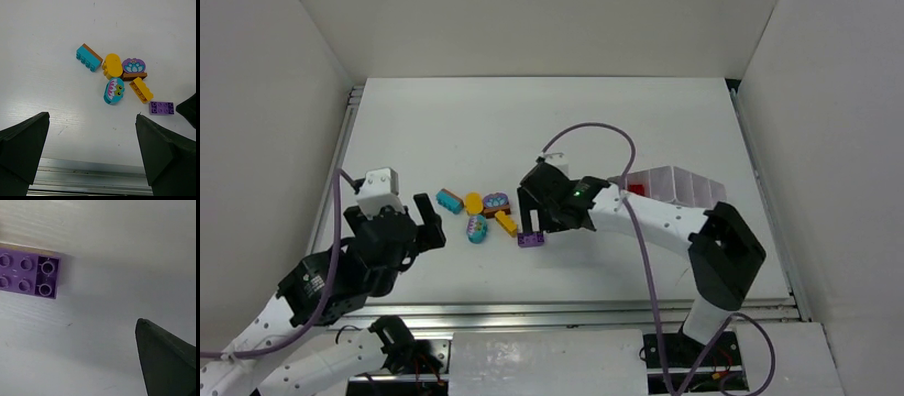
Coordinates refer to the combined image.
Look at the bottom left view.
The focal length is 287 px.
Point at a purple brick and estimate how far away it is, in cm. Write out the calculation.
Pixel: (16, 271)
Opposite edges: (11, 292), (18, 250)
Span in the image = √((18 − 11)² + (292 − 250)²) = 43 px
True span ≈ 3.2 cm
Depth = focal length × true span / span in the image = 287 × 3.2 / 43 = 21.4 cm
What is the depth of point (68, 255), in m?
0.217
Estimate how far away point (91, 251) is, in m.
0.214
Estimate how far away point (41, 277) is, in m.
0.208
